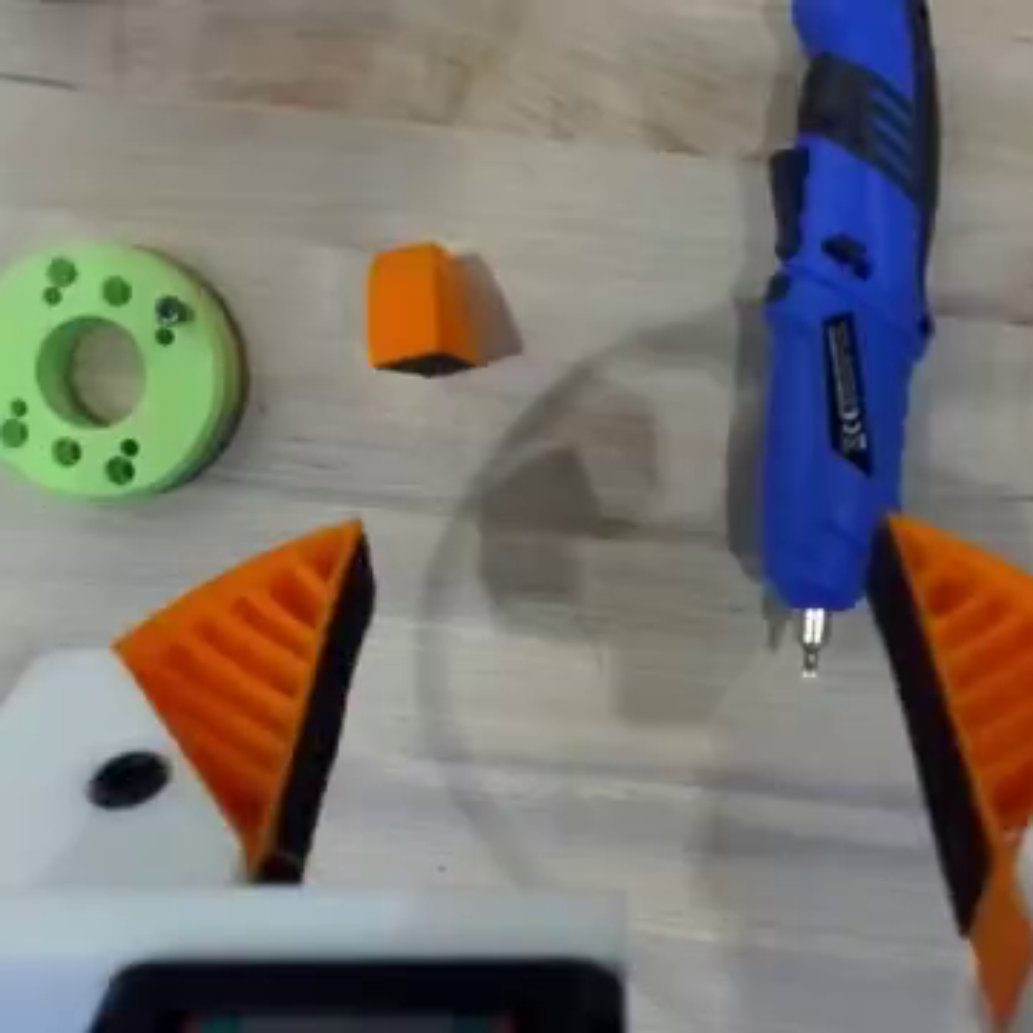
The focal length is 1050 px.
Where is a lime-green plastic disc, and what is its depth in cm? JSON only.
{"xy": [104, 368], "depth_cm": 37.4}
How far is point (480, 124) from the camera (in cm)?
36.6
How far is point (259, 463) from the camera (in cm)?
37.7
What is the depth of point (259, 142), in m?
0.367
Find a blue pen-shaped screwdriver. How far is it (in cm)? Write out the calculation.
Position in the image: (850, 317)
Edges: (768, 332), (926, 342)
Apparent span = √((926 − 768)² + (342 − 332)²) = 158 px
Physical span ≈ 5.0 cm
Depth = focal length × physical span / apparent span = 1050 × 5.0 / 158 = 33.2 cm
